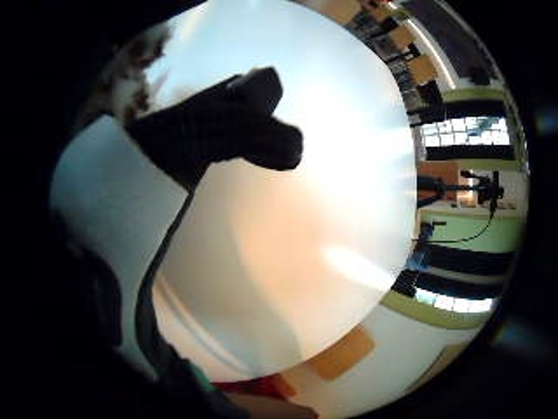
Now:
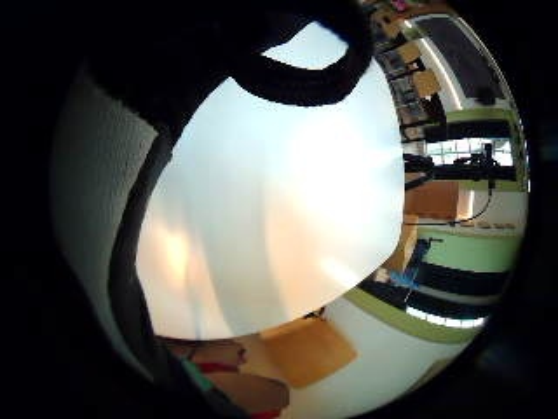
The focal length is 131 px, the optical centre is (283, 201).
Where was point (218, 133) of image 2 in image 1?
[287, 312]
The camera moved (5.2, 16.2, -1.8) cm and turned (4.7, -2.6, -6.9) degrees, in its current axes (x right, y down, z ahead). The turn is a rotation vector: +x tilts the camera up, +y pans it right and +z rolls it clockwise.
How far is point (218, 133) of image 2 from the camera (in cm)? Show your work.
Match in image 1: (287, 312)
Lens distortion: too large to triangulate
Estimated depth ≈ 10.1 cm
